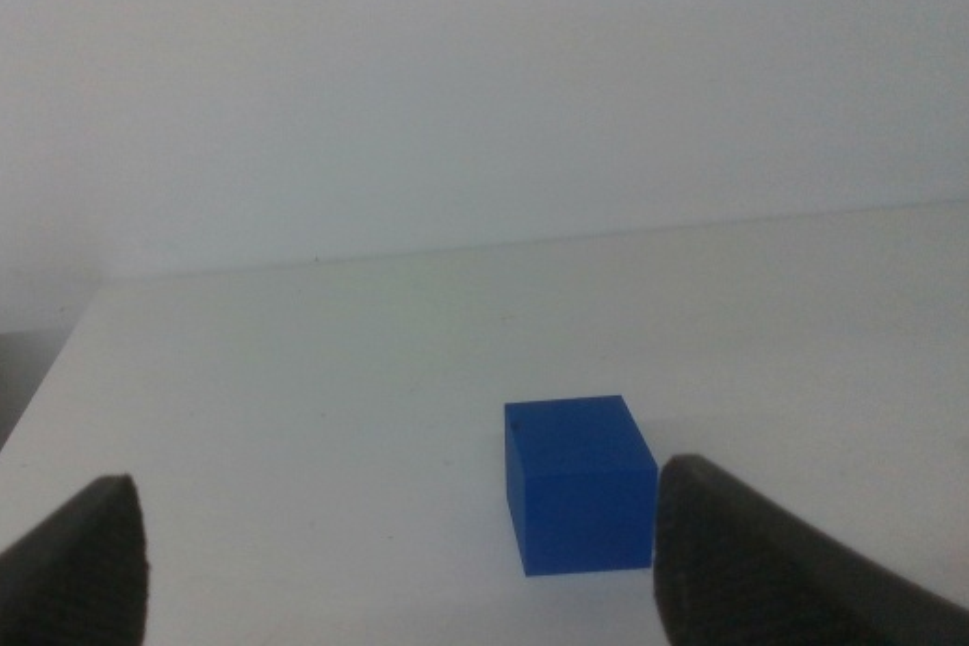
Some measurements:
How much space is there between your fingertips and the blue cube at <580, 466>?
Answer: 222 mm
